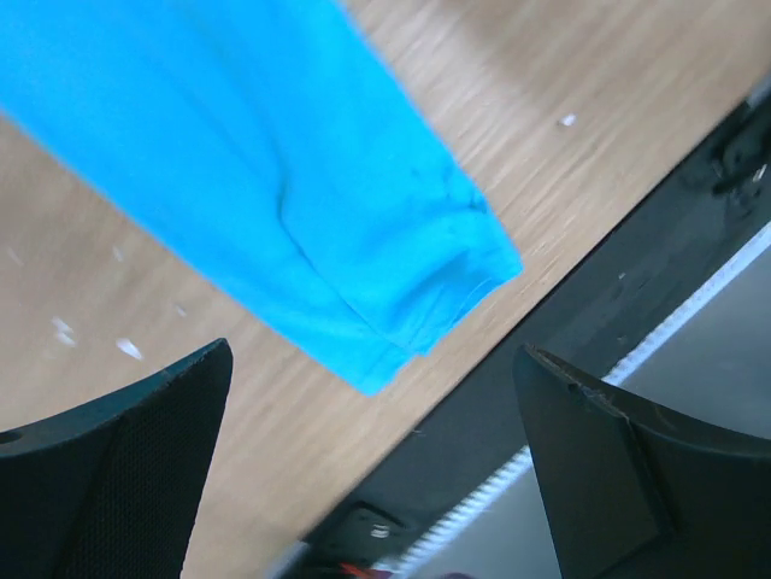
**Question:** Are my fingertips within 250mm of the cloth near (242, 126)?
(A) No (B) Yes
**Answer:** B

